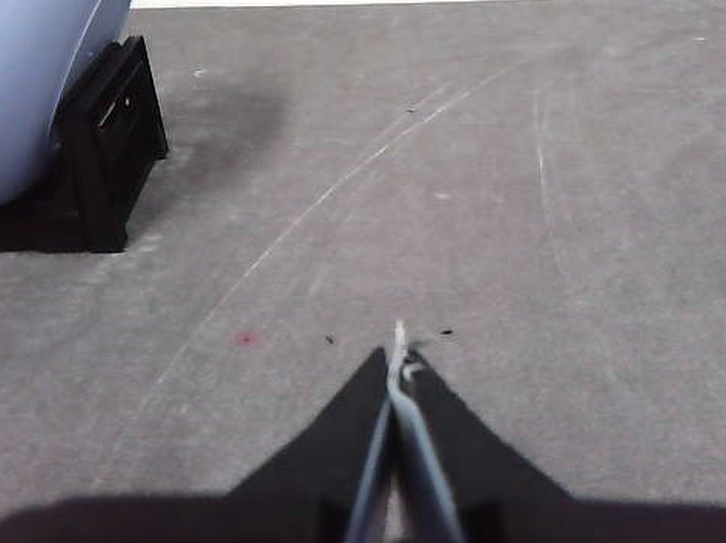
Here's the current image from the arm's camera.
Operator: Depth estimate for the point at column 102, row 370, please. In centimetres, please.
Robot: 30.0 cm.
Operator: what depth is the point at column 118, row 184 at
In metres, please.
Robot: 0.377 m.
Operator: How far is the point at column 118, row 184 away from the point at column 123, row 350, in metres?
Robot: 0.109 m.
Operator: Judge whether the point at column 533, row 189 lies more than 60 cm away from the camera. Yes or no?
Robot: No.
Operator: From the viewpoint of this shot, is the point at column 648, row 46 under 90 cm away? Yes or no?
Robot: Yes.
